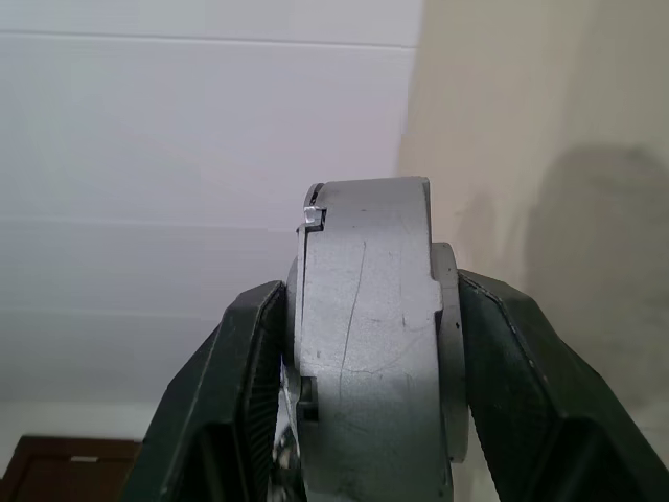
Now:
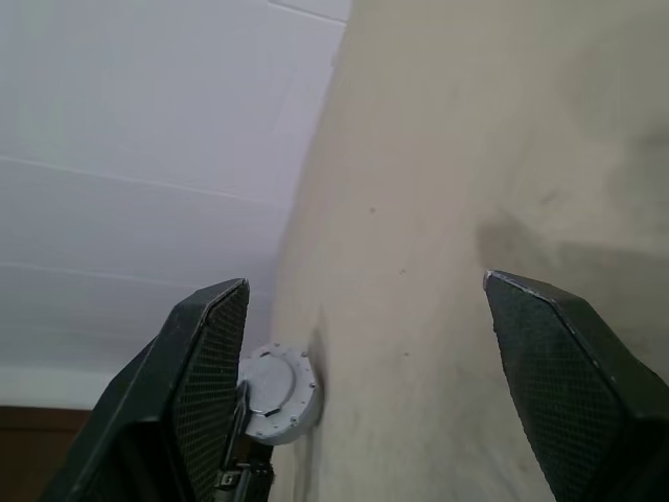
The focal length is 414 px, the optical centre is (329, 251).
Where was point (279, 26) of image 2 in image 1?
[357, 55]
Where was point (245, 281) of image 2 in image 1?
on the gripper
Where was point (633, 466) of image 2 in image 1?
on the gripper
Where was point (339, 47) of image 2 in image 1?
[415, 62]
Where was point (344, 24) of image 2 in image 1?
[417, 39]
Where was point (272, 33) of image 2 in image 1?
[351, 64]
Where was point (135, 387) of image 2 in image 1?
on the gripper
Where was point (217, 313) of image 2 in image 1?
on the gripper
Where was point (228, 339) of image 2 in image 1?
on the gripper
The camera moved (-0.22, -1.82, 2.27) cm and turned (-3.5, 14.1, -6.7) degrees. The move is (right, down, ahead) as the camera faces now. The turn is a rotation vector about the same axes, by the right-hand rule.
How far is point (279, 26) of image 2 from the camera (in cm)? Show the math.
In image 1: (357, 55)
Lens distortion: small
Without the rotation = (357, 55) rotated by (3.5, -14.1, 6.7) degrees = (279, 20)
Disparity in y = 20 - 26 = -6 px, too small to triangulate
Depth by eye ≈ 53.9 cm
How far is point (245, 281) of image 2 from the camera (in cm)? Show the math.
In image 1: it moves with the camera, so can't triangulate
Depth by eye ≈ 10.3 cm
